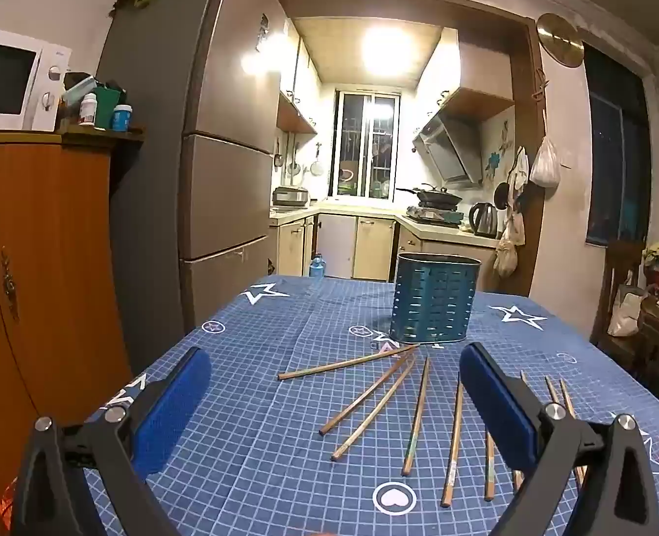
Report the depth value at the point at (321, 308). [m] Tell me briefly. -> Its depth is about 0.607 m.
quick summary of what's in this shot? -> A gripper reaches over a table with a blue star-patterned cloth, loose chopsticks and a teal perforated holder, with a kitchen behind.
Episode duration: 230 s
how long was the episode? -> The episode lasted 230 seconds.
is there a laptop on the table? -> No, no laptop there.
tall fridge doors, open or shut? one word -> Shut
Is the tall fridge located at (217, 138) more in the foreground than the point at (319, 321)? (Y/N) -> N
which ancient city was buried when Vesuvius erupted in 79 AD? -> Pompeii was buried by that eruption.
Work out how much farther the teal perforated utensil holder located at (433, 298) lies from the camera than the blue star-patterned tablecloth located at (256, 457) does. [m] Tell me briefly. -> My estimate is 0.231 m.
